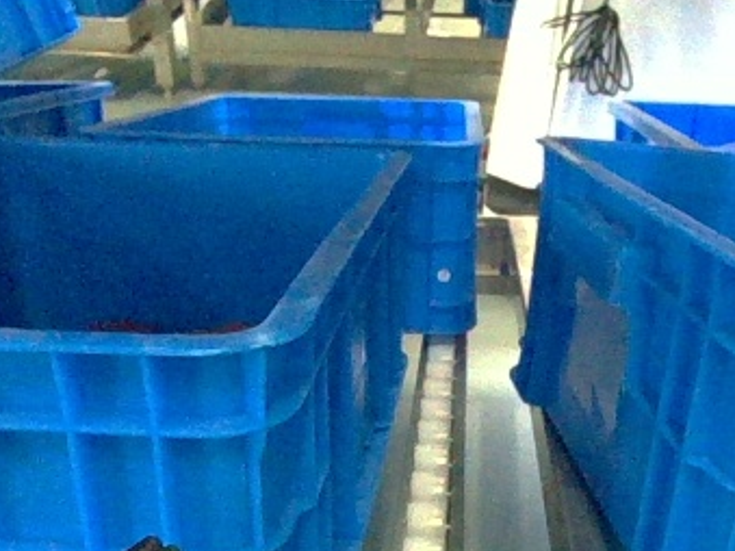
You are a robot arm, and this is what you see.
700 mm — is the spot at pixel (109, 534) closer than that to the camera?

yes

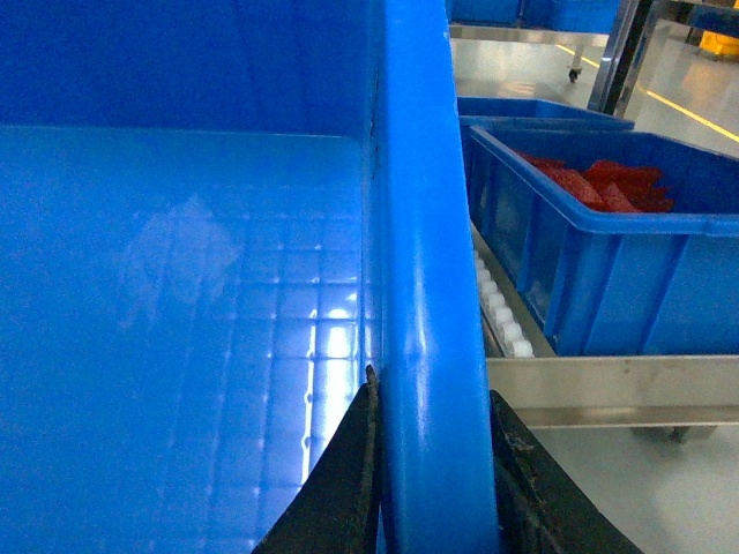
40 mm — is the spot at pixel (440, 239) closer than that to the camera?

no

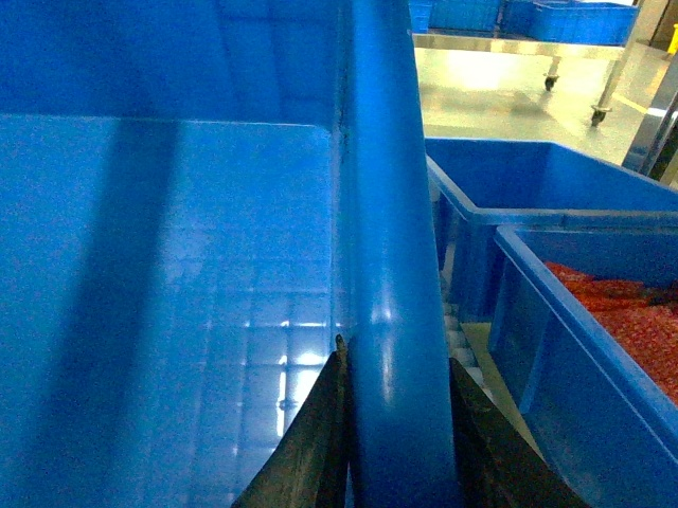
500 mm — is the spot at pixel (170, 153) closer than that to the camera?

yes

